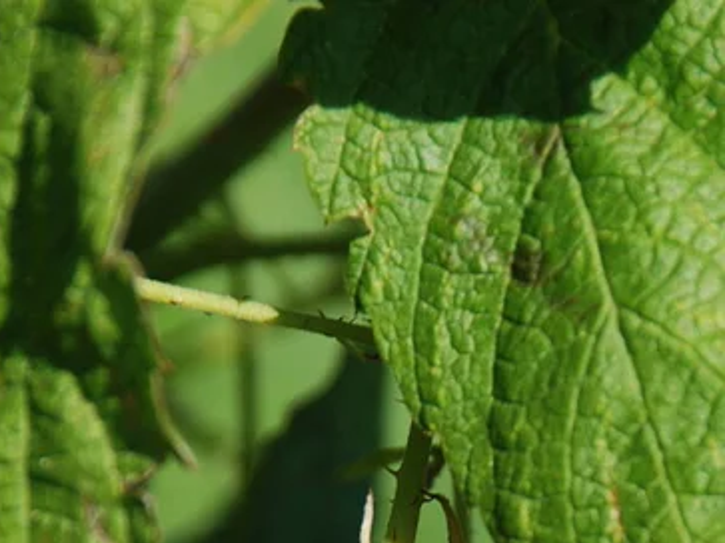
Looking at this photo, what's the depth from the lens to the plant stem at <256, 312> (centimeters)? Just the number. 15.2
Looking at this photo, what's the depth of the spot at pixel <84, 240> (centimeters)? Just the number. 13.5
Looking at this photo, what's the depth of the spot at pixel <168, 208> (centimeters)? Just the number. 18.7
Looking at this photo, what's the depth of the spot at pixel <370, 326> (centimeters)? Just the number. 15.1
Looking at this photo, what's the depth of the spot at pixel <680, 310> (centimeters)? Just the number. 14.8
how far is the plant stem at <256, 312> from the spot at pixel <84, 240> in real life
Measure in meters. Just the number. 0.019
